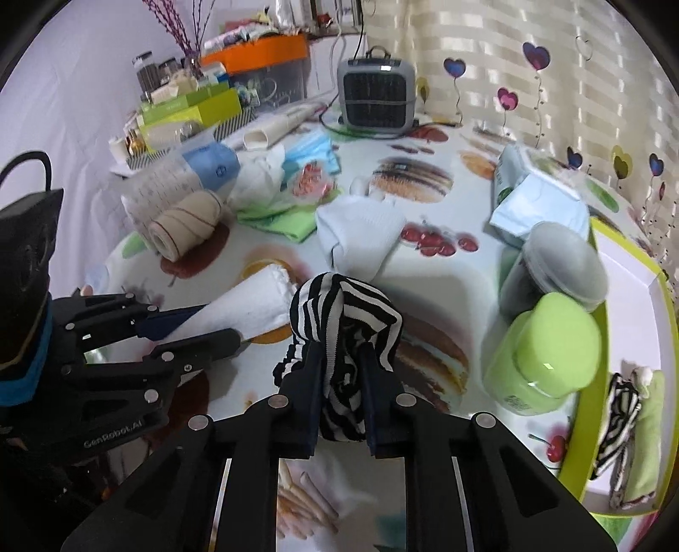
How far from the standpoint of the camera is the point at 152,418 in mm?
79

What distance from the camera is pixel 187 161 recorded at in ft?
0.757

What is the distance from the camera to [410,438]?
0.066m

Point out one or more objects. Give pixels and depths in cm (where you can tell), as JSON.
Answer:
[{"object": "light green folded cloth", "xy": [647, 446]}, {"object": "lime-lidded jar", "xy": [548, 357], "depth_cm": 8.3}, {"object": "worktop", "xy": [450, 276], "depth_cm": 18.8}, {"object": "yellow-green-rimmed tray", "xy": [640, 318]}, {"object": "orange-lidded clear bin", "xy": [263, 64]}, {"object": "grey-lidded jar", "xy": [560, 266], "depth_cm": 11.2}]

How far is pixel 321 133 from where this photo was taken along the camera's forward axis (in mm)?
263

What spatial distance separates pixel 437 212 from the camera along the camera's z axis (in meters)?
0.235

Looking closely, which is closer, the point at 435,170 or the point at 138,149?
the point at 435,170

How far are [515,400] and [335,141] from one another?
39.6 centimetres

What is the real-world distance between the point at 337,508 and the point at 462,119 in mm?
633

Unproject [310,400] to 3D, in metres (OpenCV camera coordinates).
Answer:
(-0.009, 0.038, 0.081)

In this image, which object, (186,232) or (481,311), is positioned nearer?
(481,311)

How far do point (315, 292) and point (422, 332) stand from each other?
81 mm

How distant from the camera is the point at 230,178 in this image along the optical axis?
0.268 meters

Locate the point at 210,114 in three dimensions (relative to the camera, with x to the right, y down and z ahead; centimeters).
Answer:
(-27.8, -37.3, 42.9)

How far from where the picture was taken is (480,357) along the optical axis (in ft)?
0.480

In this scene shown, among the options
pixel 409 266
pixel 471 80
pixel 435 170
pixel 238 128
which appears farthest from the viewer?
pixel 238 128

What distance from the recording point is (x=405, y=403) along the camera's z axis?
75mm

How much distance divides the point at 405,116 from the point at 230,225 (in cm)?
30.5
